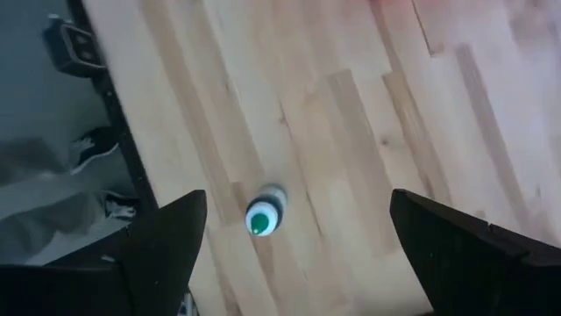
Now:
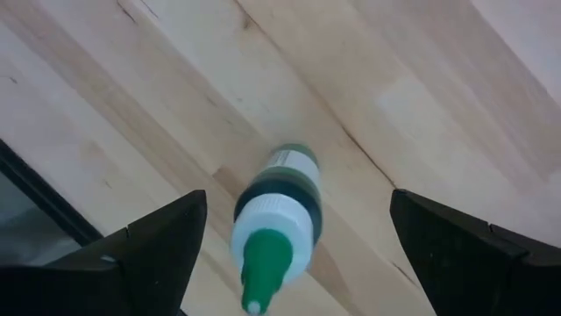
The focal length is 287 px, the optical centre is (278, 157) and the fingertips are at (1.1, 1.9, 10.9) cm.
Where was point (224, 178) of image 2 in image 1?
[236, 187]
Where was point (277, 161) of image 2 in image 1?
[271, 191]
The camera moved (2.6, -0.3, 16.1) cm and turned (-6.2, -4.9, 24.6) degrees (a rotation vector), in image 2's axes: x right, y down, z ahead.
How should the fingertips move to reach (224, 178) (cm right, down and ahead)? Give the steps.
Match in image 1: (236, 187)
Lens distortion: small
Without the rotation = (236, 187) rotated by (6.2, 4.9, -24.6) degrees = (270, 166)
Disparity in x = 270 - 224 = 46 px
Pixels from centre = 270 - 278 = -8 px
Depth = (focal length * move right - pixels from centre * move ahead) / disparity = (287 * 2.6 - (-8) * 16.1) / 46 = (746.2 - (-128.8)) / 46 = 875 / 46 = 19.0 cm
Right of the camera = (x - centre x) * depth / focal length = (224 - 278) * 19.0 / 287 = -3.6 cm
Down from the camera = (y - centre y) * depth / focal length = (178 - 157) * 19.0 / 287 = 1.4 cm
From the fingertips = (right, down, depth) - fingertips = (-3.6, 1.4, 19.0) - (1.1, 1.9, 10.9) = (-4.7, -0.5, 8.1) cm
Between the fingers? no
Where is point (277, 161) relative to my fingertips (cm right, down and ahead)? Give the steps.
Match in image 1: (271, 191)
Lens distortion: small
Without the rotation = (271, 191) rotated by (6.2, 4.9, -24.6) degrees = (303, 155)
Disparity in x = 303 - 277 = 26 px
Pixels from centre = 303 - 278 = 25 px
Depth = (focal length * move right - pixels from centre * move ahead) / disparity = (287 * 2.6 - 25 * 16.1) / 26 = (746.2 - 402.5) / 26 = 343.7 / 26 = 13.2 cm
Right of the camera = (x - centre x) * depth / focal length = (277 - 278) * 13.2 / 287 = 0.0 cm
Down from the camera = (y - centre y) * depth / focal length = (161 - 157) * 13.2 / 287 = 0.2 cm
From the fingertips = (right, down, depth) - fingertips = (0.0, 0.2, 13.2) - (1.1, 1.9, 10.9) = (-1.1, -1.7, 2.3) cm
Between the fingers? no
